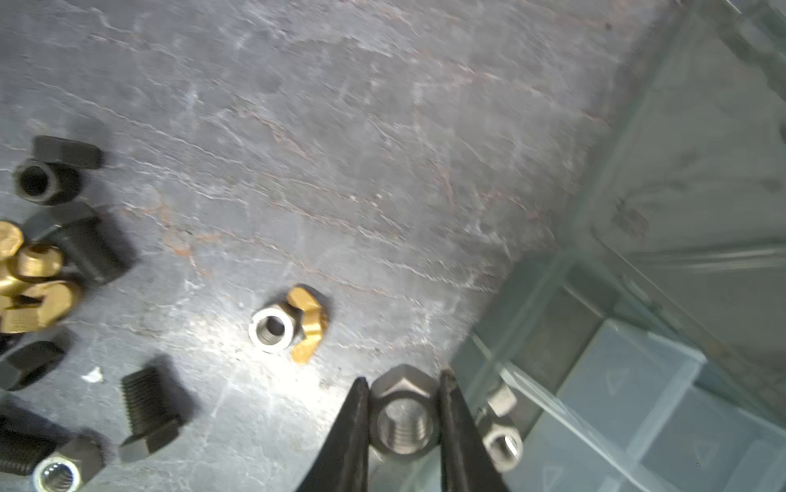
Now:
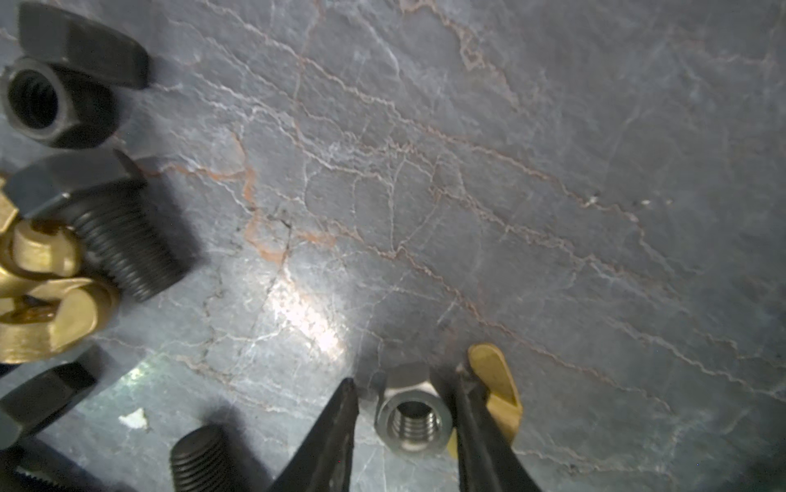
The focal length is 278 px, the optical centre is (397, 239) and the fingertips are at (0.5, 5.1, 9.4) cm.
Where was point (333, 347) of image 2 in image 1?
[223, 301]
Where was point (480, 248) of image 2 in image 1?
[300, 230]
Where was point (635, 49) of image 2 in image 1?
[356, 126]
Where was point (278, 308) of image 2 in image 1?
[187, 282]
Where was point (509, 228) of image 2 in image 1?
[314, 217]
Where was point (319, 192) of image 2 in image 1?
[206, 212]
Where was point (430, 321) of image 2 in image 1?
[279, 275]
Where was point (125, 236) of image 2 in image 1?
[89, 248]
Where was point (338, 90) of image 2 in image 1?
[211, 158]
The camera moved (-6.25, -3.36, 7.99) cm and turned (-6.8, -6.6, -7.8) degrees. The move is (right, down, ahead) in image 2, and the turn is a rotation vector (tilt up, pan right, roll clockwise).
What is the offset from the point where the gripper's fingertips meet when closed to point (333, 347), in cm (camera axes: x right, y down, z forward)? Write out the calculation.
In image 1: (223, 301)
Lens distortion: small
With the camera's turn undone = (223, 301) rotated by (6.8, 6.6, 7.8) degrees = (263, 244)
Shift in y = 244 - 347 = -103 px
Pixels from centre = 244 - 239 = 5 px
Depth = (focal length × move down - pixels from centre × move ahead) / shift = (278 × (-3.36) - 5 × 7.99) / (-103) = (-934.08 - 39.95) / (-103) = -974.03 / (-103) = 9.5 cm
Right of the camera ≈ -2.2 cm
Down from the camera ≈ 3.5 cm
Offset = (right, down, depth) - fingertips = (-2.2, 3.5, 9.5) - (0.5, 5.1, 9.4) = (-2.7, -1.6, 0.1) cm
If I closed now, would that point be between the fingertips? maybe
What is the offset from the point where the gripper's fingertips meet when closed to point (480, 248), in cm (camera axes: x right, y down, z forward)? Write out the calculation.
In image 1: (300, 230)
Lens distortion: small
With the camera's turn undone = (300, 230) rotated by (6.8, 6.6, 7.8) degrees = (338, 187)
Shift in x = 338 - 480 = -142 px
Pixels from centre = 338 - 397 = -59 px
Depth = (focal length × move right - pixels from centre × move ahead) / shift = (278 × (-6.25) - (-59) × 7.99) / (-142) = (-1737.5 - (-471.41)) / (-142) = -1266.09 / (-142) = 8.9 cm
Right of the camera = (x - centre x) × depth / focal length = (480 - 397) × 8.9 / 278 = 2.7 cm
Down from the camera = (y - centre y) × depth / focal length = (248 - 239) × 8.9 / 278 = 0.3 cm
Offset = (right, down, depth) - fingertips = (2.7, 0.3, 8.9) - (0.5, 5.1, 9.4) = (2.2, -4.8, -0.5) cm
If I closed now, would that point be between the fingertips? no
